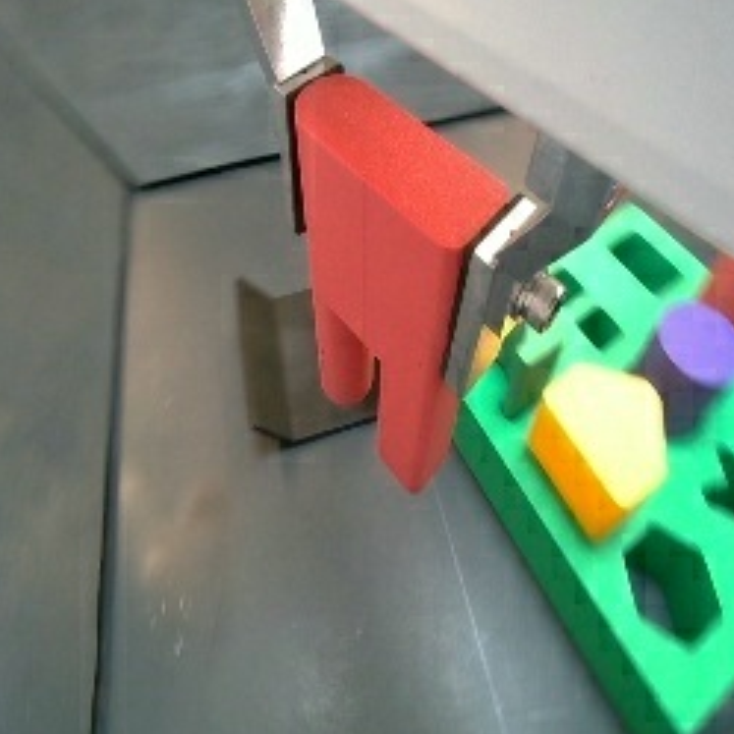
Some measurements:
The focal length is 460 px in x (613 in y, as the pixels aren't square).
Range to point (x=396, y=449)? Answer in a sentence.
The camera is 7.1 inches from point (x=396, y=449).
What's the as-the-crow-flies distance from point (x=396, y=449) to point (x=361, y=269)? Tell me briefly.
About 2.5 inches, straight-line.
Compared with point (x=240, y=313), is point (x=334, y=181) closer to the camera?
yep
In three-dimensional space, how far apart are point (x=620, y=346) and point (x=334, y=181)? Answer in a sentence.
It's about 11.7 inches.
which is deeper point (x=361, y=269) or point (x=620, y=346)
Answer in a sentence.
Point (x=620, y=346), it's more distant.
